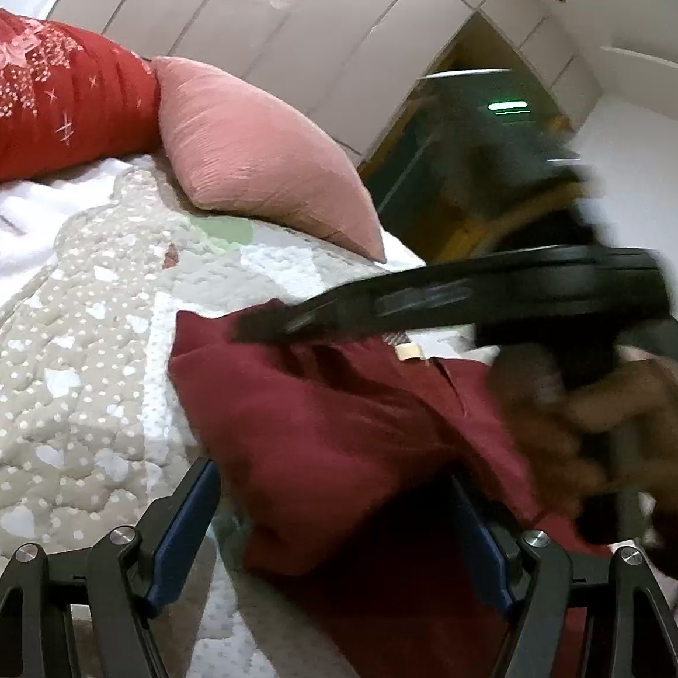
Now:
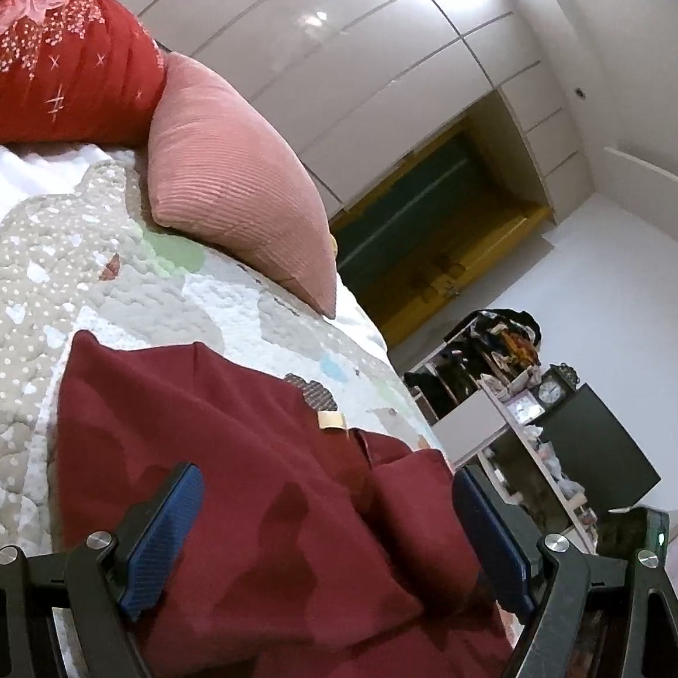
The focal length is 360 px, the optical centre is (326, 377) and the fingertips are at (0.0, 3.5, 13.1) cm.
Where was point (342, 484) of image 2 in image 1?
[426, 414]
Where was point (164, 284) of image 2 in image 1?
[223, 260]
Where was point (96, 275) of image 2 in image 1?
[159, 265]
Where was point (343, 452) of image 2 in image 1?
[427, 380]
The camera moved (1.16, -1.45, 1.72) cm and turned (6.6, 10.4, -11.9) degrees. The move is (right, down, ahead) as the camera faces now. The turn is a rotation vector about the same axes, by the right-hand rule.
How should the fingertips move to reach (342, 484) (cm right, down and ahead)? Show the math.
In image 1: (426, 414)
Lens distortion: too large to triangulate
Depth by eye ≈ 26.8 cm
Right of the camera ≈ 1.2 cm
Down from the camera ≈ 8.2 cm
From the fingertips = (right, down, depth) - fingertips = (1.2, 8.2, 26.8) - (0.0, 3.5, 13.1) = (1.2, 4.7, 13.7) cm
Between the fingers? no
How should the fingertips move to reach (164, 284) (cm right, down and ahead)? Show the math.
In image 1: (223, 260)
Lens distortion: too large to triangulate
Depth by eye ≈ 27.7 cm
Right of the camera ≈ -13.7 cm
Down from the camera ≈ -7.9 cm
From the fingertips = (right, down, depth) - fingertips = (-13.7, -7.9, 27.7) - (0.0, 3.5, 13.1) = (-13.7, -11.4, 14.6) cm
Between the fingers? no
